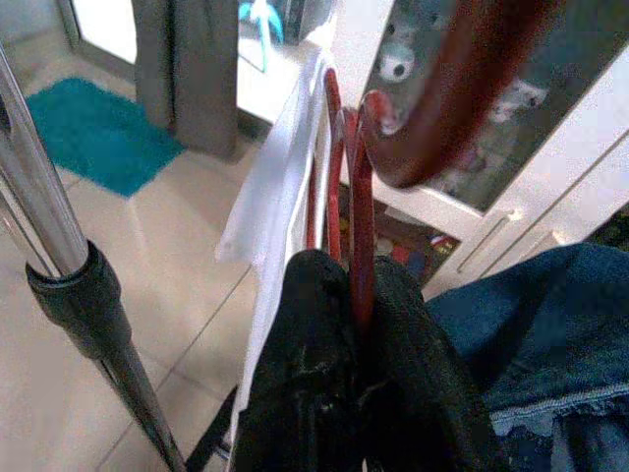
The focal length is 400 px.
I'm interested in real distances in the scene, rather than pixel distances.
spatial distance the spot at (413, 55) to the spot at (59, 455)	90.7cm
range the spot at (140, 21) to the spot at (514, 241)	93.7cm
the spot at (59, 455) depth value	72.4cm
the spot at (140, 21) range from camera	92.9cm
